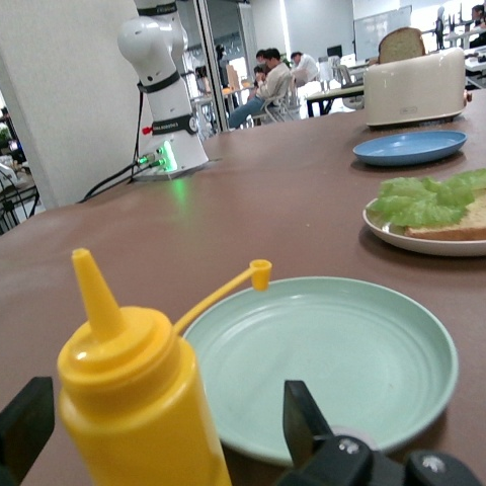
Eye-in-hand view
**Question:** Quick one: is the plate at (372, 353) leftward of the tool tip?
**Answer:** No

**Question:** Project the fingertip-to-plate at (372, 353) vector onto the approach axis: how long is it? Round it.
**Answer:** The plate at (372, 353) is 13 cm ahead.

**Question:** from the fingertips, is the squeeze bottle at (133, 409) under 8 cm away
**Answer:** Yes

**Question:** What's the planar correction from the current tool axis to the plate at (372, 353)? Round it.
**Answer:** Go 14 cm to the right and 4 cm down.

